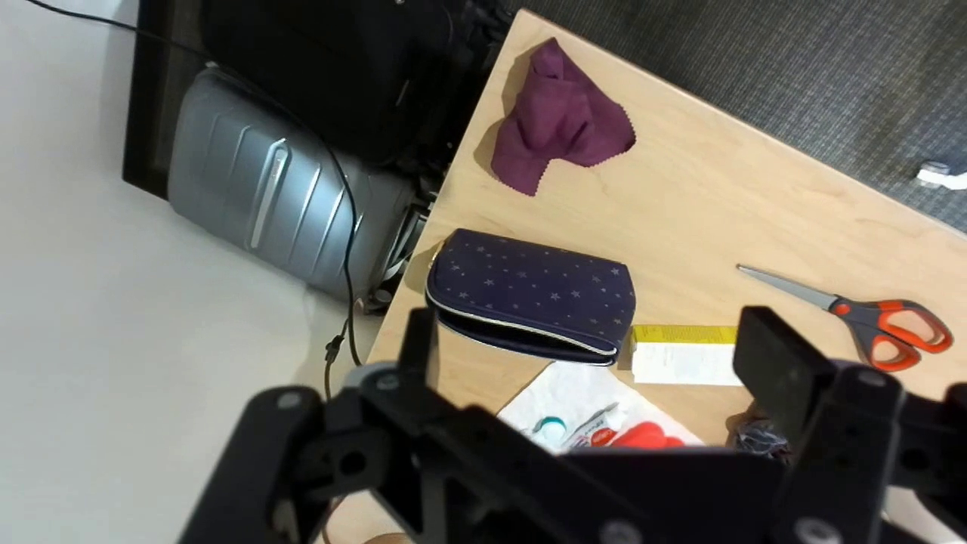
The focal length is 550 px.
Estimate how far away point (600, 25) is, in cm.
111.5
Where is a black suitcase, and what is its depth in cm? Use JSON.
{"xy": [374, 65], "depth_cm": 99.7}
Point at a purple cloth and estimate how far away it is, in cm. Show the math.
Position in the image: (565, 123)
Endpoints: (500, 180), (596, 86)
Apparent span = sqrt((596 - 500)^2 + (180 - 86)^2) = 134 px
Physical span: about 11.0 cm
Distance from the camera = focal length * physical span / apparent span = 550 * 11.0 / 134 = 45.1 cm
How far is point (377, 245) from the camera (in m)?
1.222
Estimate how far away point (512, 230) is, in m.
0.541
